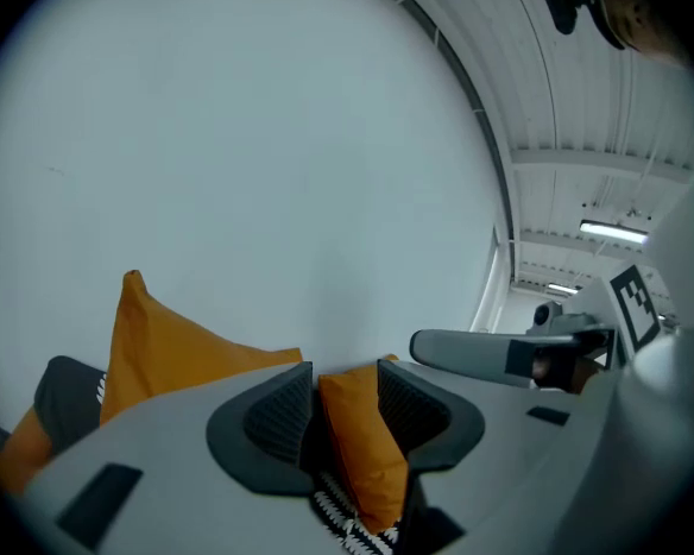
Please verify whether the lens is less than 60 centimetres from the spot at pixel (297, 185). -> Yes.
From the camera, how far is the spot at pixel (393, 184)? Use a full sentence. -> From the look of it, the spot at pixel (393, 184) is 58.4 centimetres from the camera.
Estimate how far from the lens the spot at pixel (384, 313) is. Use a full sentence. -> The depth at the spot at pixel (384, 313) is 69.0 centimetres.
